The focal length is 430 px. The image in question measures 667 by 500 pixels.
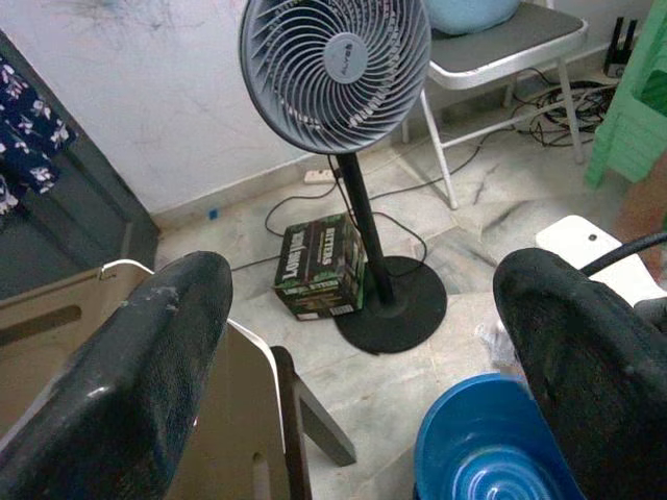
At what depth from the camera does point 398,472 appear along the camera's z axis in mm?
839

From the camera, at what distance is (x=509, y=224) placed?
3.743 ft

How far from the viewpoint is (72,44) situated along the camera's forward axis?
3.622 feet

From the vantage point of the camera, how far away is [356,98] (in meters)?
0.591

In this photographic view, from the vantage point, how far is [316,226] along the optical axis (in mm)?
1125

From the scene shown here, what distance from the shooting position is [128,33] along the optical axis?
1118 mm

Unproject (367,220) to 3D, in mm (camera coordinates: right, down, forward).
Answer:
(66, -62, 875)

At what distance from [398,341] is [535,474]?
37.1 cm

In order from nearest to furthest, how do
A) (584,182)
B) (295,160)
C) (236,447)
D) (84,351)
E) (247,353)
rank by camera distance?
(84,351), (236,447), (247,353), (584,182), (295,160)

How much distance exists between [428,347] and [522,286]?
93.7 centimetres

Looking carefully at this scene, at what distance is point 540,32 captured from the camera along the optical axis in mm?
1005

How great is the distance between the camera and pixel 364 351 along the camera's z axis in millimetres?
1021

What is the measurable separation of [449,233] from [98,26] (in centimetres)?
107.3

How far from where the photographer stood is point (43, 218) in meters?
0.963

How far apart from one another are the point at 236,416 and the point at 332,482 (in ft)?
1.974

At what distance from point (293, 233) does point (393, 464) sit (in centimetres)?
60.3

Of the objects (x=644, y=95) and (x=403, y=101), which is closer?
(x=403, y=101)

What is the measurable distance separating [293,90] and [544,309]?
1.756 ft

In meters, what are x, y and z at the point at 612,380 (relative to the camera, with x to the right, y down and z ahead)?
(0.041, 0.019, 0.062)

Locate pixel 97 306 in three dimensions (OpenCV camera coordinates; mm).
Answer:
(-178, 42, 317)

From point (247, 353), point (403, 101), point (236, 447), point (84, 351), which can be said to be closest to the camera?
point (84, 351)

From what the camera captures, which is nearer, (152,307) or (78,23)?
(152,307)

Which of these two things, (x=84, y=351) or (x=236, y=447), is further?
(x=236, y=447)
